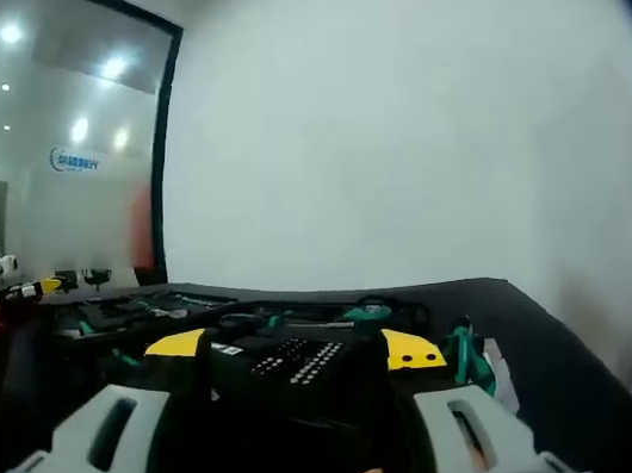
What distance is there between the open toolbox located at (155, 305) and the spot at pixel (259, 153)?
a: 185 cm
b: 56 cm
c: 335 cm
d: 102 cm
b
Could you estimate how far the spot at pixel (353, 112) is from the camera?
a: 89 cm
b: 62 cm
b
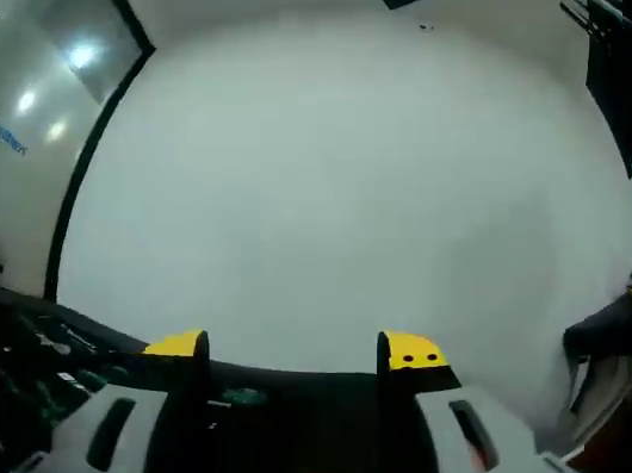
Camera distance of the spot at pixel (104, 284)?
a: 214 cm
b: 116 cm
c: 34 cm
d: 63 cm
d
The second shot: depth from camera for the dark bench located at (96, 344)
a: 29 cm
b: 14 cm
a
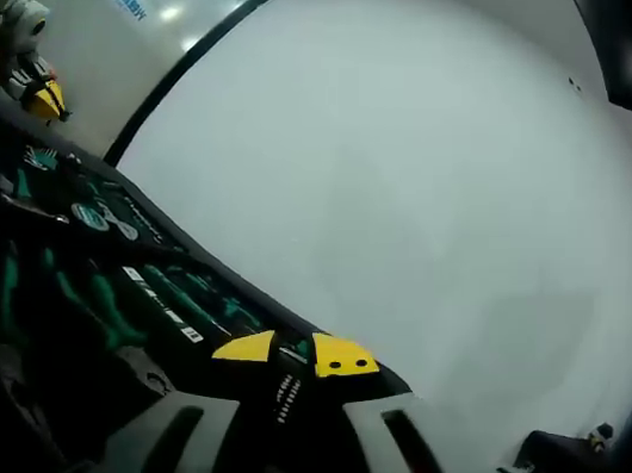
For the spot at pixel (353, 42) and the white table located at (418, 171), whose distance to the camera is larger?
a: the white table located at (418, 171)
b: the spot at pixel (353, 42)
b
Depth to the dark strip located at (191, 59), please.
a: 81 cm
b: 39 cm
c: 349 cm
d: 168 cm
a
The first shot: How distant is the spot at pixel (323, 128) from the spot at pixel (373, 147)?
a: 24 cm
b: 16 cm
b
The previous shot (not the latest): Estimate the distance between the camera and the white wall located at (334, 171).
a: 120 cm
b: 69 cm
b
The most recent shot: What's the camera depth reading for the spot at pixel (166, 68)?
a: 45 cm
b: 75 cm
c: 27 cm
b
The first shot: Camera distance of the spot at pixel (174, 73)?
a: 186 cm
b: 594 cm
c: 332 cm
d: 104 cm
d
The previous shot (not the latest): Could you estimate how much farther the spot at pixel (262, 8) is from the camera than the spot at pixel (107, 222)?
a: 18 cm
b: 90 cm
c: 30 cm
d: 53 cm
c
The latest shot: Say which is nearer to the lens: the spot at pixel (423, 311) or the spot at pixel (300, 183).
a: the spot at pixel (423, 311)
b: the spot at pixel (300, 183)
a
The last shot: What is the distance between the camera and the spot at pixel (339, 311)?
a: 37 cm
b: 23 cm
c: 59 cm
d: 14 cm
c
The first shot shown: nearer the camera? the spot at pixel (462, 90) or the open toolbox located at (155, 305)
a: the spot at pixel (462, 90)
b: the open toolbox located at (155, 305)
b
